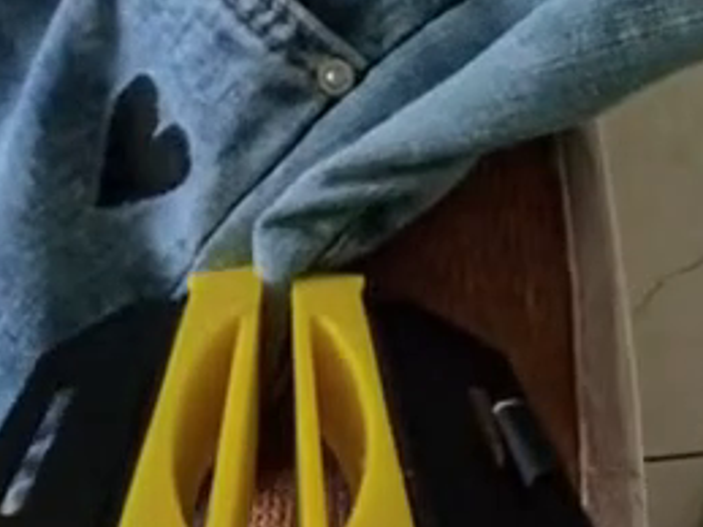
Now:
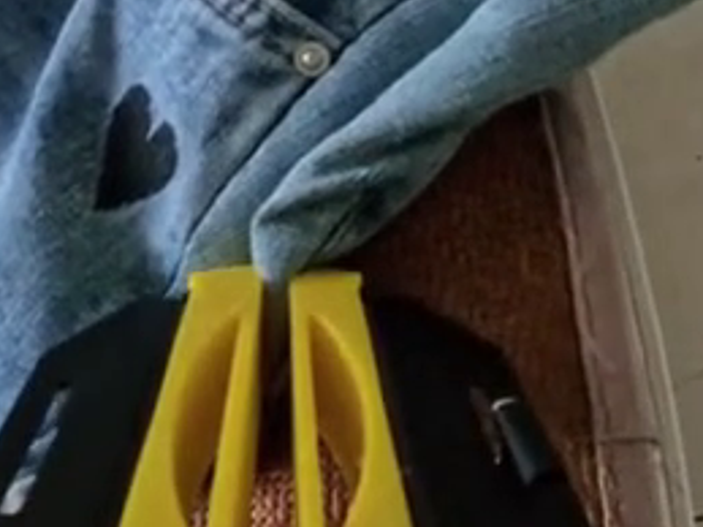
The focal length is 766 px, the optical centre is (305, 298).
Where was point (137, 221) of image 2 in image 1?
[140, 221]
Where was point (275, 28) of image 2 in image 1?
[301, 42]
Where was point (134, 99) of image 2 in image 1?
[139, 90]
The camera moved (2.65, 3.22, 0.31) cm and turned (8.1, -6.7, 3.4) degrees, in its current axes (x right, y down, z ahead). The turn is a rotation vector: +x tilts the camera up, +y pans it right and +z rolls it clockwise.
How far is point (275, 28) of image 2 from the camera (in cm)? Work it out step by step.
Match in image 1: (301, 42)
Lens distortion: too large to triangulate
Depth by eye ≈ 19.3 cm
